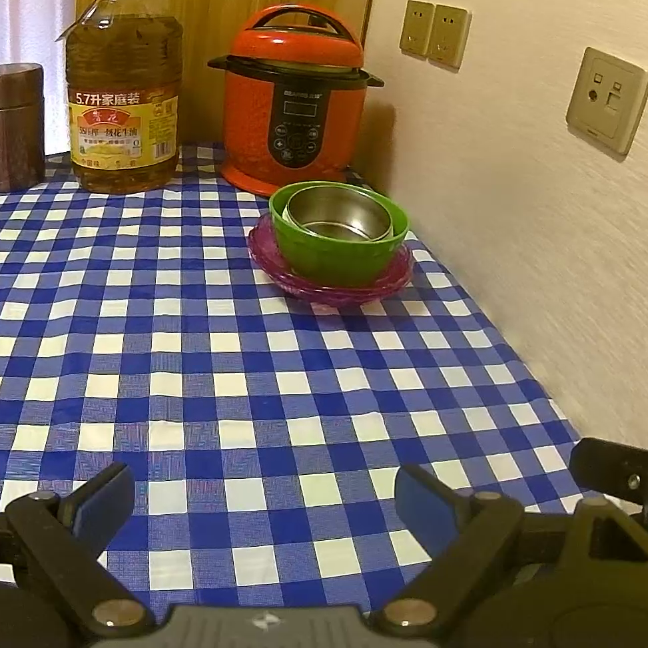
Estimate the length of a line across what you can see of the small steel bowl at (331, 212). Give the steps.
True size ~ 11.4 cm
Edge pixels: (286, 207), (389, 217)
Apparent size = sqrt((389 - 286)**2 + (217 - 207)**2) = 103 px
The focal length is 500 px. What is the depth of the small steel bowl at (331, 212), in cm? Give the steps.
Depth = focal length * true size / apparent size = 500 * 11.4 / 103 = 55.3 cm
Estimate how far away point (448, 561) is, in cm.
7.2
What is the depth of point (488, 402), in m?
0.439
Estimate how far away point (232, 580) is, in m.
0.290
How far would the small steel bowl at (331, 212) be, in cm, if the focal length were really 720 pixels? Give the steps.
Depth = focal length * true size / apparent size = 720 * 11.4 / 103 = 79.7 cm
